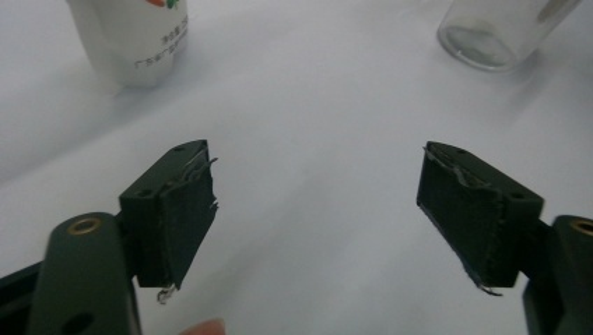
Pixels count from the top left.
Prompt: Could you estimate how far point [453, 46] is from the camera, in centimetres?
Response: 26.5 cm

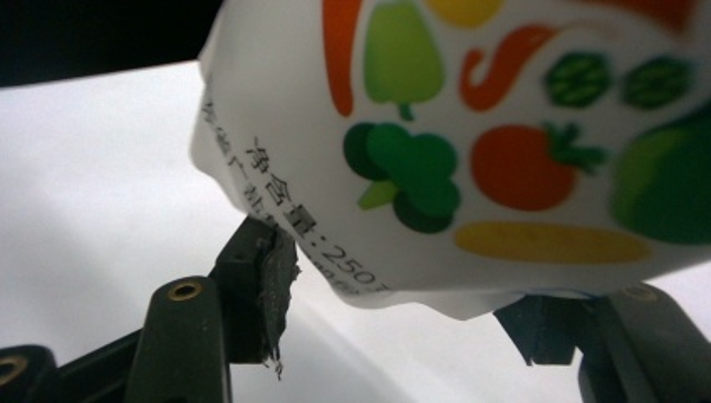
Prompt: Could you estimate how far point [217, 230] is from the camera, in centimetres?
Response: 18.5 cm

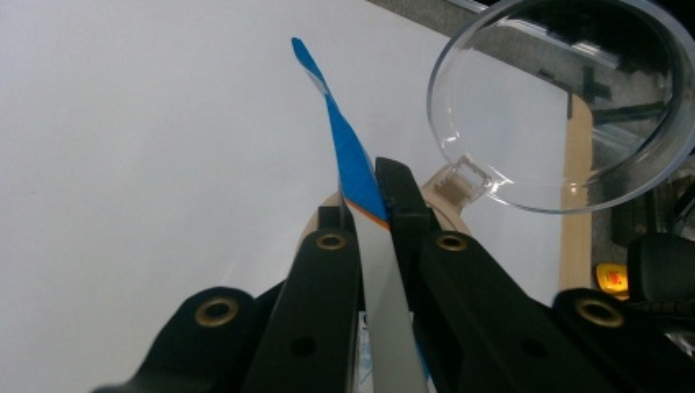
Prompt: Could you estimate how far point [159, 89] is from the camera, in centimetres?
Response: 25.1 cm

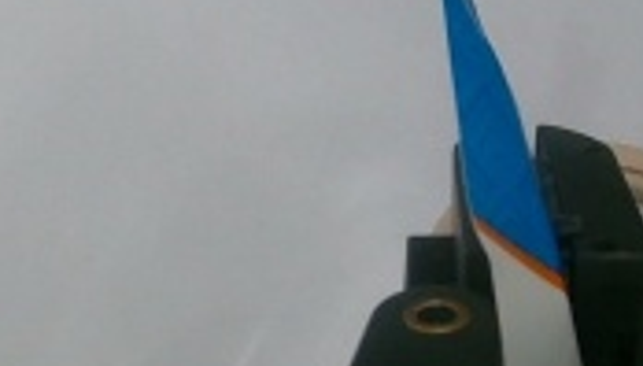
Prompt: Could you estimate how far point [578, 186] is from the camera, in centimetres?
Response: 9.8 cm

